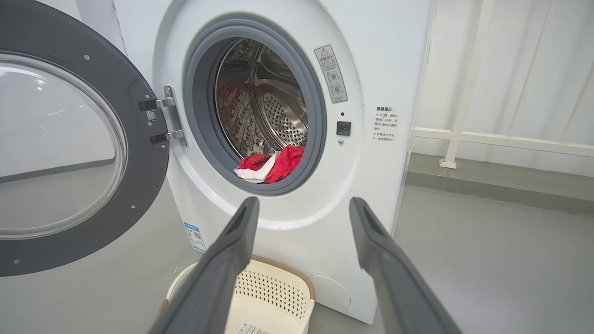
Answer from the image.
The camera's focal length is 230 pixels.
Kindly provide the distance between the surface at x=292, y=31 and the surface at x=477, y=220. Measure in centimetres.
Roughly 96.6 centimetres in a straight line.
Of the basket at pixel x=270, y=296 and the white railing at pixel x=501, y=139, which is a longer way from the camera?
Looks like the white railing.
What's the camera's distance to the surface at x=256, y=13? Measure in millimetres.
The camera is 346 millimetres from the surface at x=256, y=13.
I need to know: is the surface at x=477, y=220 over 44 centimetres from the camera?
Yes
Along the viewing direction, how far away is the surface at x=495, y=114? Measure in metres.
1.021 metres.
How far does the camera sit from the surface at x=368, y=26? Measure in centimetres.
Close to 27.3 centimetres.
